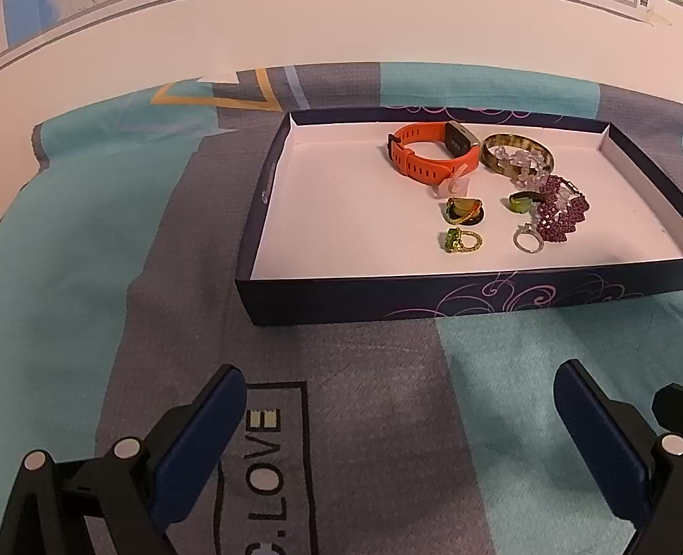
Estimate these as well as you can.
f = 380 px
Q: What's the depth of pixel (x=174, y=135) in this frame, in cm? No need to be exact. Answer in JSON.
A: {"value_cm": 36}
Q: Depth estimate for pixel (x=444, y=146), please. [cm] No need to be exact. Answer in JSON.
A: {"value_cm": 29}
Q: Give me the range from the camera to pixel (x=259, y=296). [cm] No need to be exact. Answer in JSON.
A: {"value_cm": 17}
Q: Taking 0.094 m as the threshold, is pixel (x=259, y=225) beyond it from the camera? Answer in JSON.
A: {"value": true}
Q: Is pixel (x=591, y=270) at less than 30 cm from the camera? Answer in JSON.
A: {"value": true}
